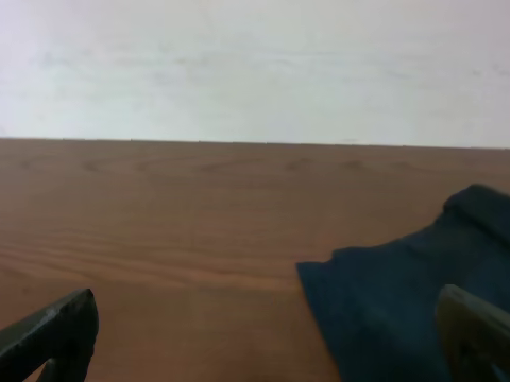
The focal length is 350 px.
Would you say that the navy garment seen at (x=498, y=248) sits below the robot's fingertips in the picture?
no

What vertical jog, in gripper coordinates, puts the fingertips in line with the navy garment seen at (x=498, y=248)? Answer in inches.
4.6 down

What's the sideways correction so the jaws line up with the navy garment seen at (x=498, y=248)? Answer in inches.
8.8 right

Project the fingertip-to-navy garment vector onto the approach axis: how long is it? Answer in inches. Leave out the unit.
8.1

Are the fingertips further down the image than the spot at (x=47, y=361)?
no

